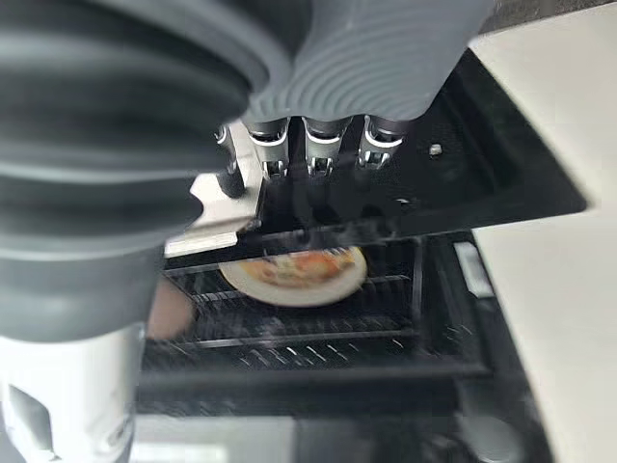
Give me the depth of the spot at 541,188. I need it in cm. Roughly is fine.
16cm
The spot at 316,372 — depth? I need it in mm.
315mm
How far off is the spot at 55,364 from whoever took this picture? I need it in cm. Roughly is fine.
6cm
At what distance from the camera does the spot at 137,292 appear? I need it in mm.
62mm
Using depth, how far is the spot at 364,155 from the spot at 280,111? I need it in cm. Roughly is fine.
9cm
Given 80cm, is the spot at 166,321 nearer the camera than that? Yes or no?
yes
